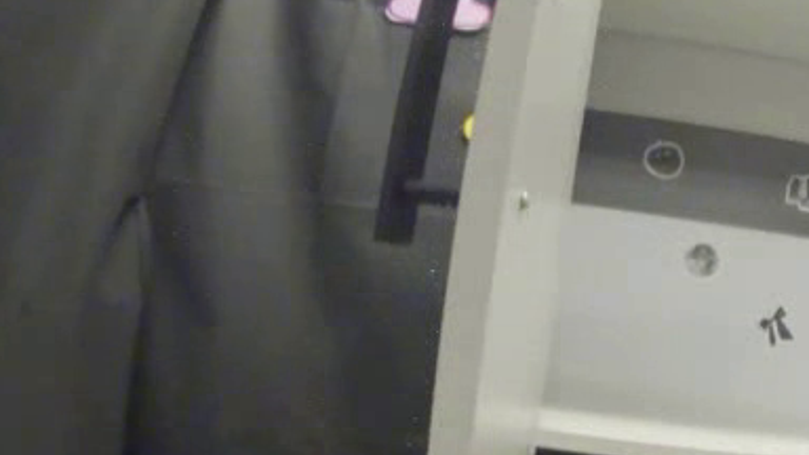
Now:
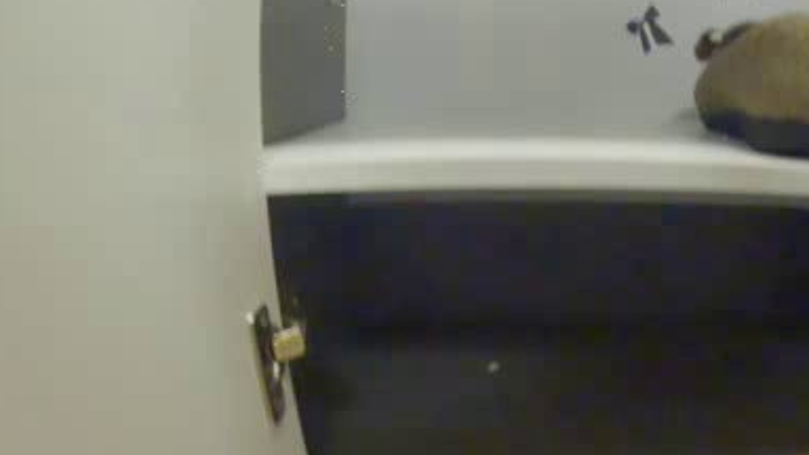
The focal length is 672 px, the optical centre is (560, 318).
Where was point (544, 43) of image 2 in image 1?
[703, 328]
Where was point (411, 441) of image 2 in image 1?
out of view
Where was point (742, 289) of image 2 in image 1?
out of view
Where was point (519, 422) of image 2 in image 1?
out of view
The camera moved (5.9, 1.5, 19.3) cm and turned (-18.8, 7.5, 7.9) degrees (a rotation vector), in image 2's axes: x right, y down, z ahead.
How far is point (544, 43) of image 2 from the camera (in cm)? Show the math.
In image 1: (703, 328)
Lens distortion: too large to triangulate
Estimated depth ≈ 49.6 cm
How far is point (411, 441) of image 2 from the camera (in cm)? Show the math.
In image 1: out of view, so can't triangulate
Estimated depth ≈ 44.3 cm
